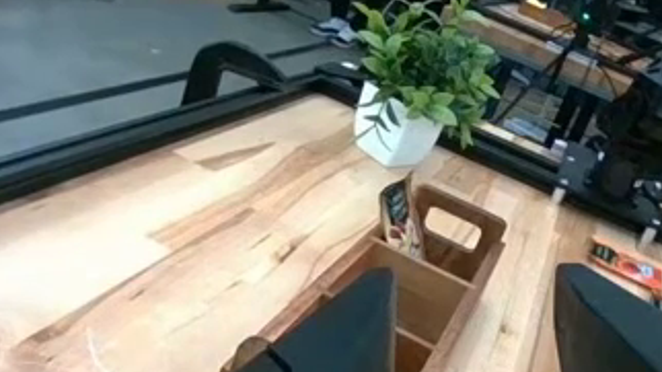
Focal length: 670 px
Q: What's the distance from my viewpoint to the point at [107, 350] (millimeters)? Just the number.
A: 336
Q: Give me the range from the camera to the point at [360, 181]. [millimeters] Just the number.
A: 609
Q: From the camera, how far is the point at [644, 354] (millimeters)? Just the number.
A: 70
